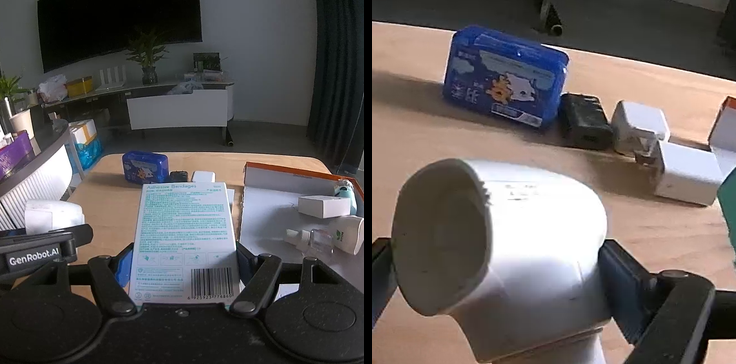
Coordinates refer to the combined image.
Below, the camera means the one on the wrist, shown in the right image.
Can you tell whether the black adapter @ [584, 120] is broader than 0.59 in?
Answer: yes
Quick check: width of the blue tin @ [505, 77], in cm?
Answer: 5.5 cm
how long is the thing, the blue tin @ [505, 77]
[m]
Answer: 0.080 m
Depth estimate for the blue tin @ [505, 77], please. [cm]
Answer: 32.0 cm
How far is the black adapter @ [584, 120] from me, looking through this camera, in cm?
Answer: 32.3 cm
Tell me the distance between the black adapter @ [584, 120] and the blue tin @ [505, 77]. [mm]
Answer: 60 mm
